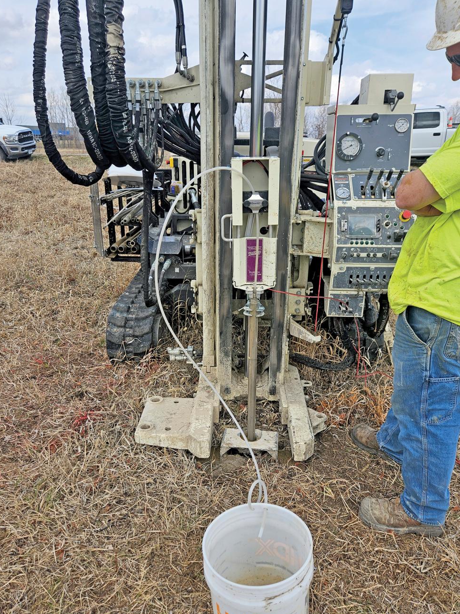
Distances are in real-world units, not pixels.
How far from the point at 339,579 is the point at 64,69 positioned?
2.62 metres

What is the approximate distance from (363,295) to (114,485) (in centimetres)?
185

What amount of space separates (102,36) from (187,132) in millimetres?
1357

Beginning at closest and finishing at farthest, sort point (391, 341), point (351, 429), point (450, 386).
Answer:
1. point (450, 386)
2. point (351, 429)
3. point (391, 341)

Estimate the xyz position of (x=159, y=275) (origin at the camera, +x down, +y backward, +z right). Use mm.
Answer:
(-244, -3575, -553)

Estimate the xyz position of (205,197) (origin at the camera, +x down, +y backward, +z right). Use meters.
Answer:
(-0.59, -2.50, -0.13)

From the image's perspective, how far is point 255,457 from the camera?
2495 millimetres

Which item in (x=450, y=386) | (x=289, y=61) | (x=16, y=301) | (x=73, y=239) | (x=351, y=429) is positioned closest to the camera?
(x=450, y=386)

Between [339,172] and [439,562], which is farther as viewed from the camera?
[339,172]

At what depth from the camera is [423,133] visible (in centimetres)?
1247

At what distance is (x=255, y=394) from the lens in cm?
233

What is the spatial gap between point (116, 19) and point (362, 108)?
1.52 metres

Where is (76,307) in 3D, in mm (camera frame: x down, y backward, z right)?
(5, -4373, -1475)

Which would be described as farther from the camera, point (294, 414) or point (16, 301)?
point (16, 301)

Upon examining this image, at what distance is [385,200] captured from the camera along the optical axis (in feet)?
9.27

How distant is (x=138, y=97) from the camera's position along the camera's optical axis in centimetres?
277

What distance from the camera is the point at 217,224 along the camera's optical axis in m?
2.54

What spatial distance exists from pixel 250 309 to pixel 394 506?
112 cm

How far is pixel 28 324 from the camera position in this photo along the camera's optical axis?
13.4ft

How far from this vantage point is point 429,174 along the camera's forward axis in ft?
5.19

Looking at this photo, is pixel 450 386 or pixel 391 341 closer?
pixel 450 386

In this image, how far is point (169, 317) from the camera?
12.7 ft

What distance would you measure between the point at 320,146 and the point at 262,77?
3.87 feet
